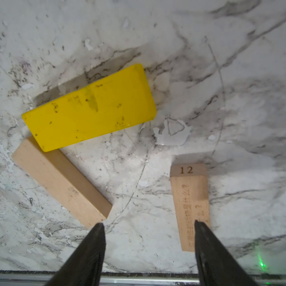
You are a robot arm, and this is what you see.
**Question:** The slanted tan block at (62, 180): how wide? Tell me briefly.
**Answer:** About 1.3 inches across.

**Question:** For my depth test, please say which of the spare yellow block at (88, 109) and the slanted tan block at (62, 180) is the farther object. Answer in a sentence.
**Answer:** The farther one is the slanted tan block.

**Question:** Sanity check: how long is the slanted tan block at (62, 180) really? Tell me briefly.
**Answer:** Roughly 3.5 inches.

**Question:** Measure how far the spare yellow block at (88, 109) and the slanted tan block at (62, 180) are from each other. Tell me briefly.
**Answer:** ~2.7 inches

